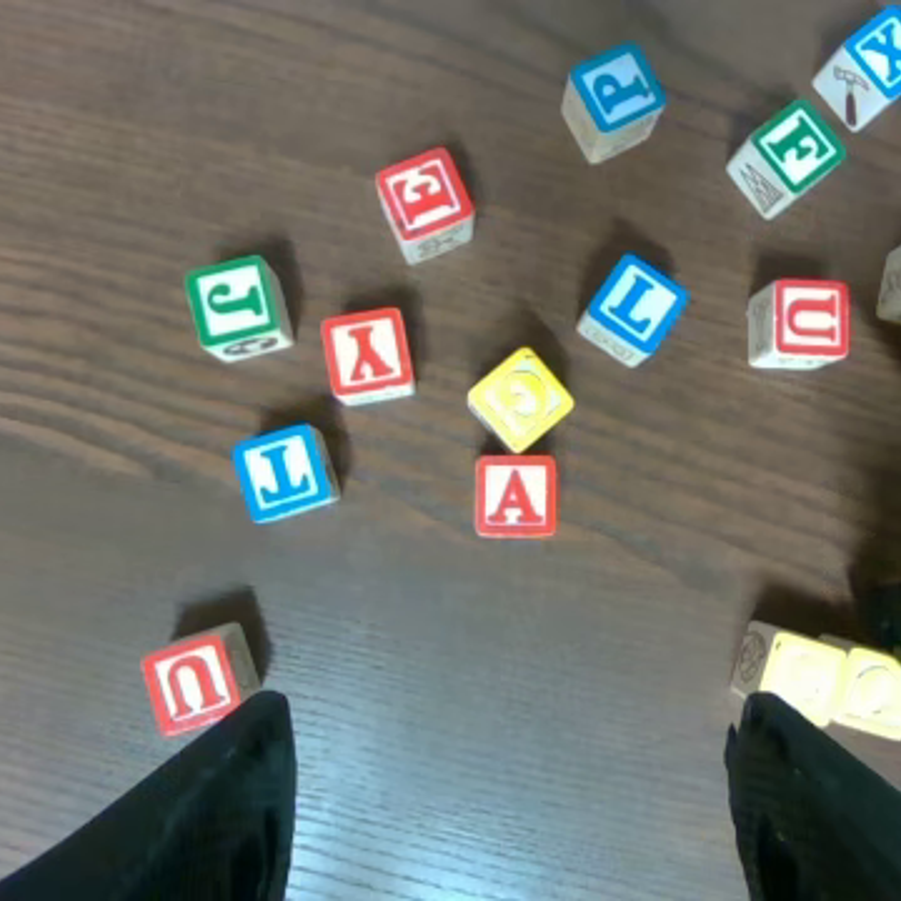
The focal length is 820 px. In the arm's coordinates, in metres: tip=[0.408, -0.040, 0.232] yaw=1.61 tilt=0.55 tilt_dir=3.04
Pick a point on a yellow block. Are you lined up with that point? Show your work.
Yellow block: pixel (519, 401)
Spot straight below the gripper: (452, 584)
Error right in the image: about 0.023 m
Error up in the image: about 0.071 m
Image right, in the arm's axes = (cos(yaw), sin(yaw)) = (cos(1.61), sin(1.61)) = (-0.039, 0.999)
Image up, in the arm's axes = (-sin(yaw), cos(yaw)) = (-0.999, -0.039)
Move = error right * image right + error up * image up = 0.023 * (-0.039, 0.999) + 0.071 * (-0.999, -0.039) = (-0.072, 0.020) m
Goal = tip + move = (0.408, -0.040) + (-0.072, 0.020) = (0.336, -0.020) m
Distance to move = sqrt((-0.072)^2 + 0.020^2) = 0.075 m
Lined up (within 0.02 m)? 0.075 >= 0.02, so no
